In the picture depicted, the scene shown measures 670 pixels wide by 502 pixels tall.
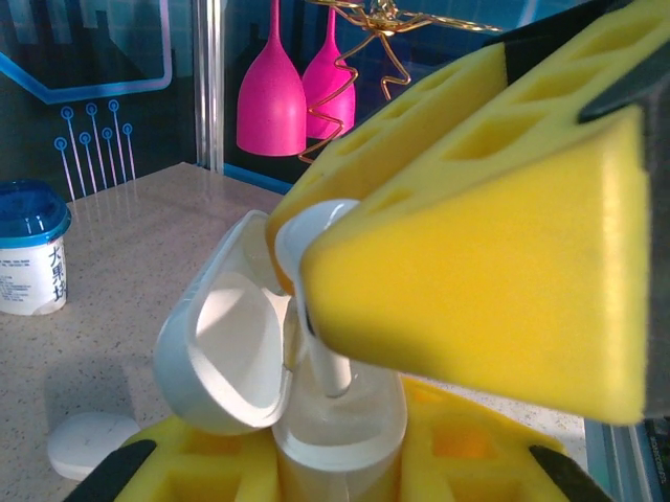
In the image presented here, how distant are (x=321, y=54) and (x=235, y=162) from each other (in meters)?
0.369

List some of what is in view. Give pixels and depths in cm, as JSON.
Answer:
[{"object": "open charging case", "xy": [340, 418], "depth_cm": 5.9}, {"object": "hinged lid", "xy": [225, 350], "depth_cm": 5.7}, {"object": "spare case", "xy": [88, 443], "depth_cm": 27.2}, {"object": "table", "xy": [126, 281], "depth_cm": 46.0}]

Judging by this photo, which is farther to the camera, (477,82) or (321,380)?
(477,82)

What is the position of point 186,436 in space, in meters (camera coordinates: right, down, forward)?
(-0.023, 0.029, 0.062)

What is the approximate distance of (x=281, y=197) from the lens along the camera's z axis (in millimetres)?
711

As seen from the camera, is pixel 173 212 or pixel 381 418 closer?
pixel 381 418

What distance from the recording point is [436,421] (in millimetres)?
66

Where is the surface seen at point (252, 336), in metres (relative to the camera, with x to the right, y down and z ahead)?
(-0.013, 0.014, 0.066)

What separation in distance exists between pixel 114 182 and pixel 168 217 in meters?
0.144

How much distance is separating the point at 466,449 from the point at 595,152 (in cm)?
5.2

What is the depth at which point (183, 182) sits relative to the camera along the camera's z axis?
705mm

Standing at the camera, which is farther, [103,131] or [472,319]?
[103,131]

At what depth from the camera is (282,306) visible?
0.083m

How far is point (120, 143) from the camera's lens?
64.7cm

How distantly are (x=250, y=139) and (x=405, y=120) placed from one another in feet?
1.365

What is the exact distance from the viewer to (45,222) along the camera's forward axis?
358mm

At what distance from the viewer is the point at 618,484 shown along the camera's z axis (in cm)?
34.4

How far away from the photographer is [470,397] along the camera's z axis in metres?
0.390
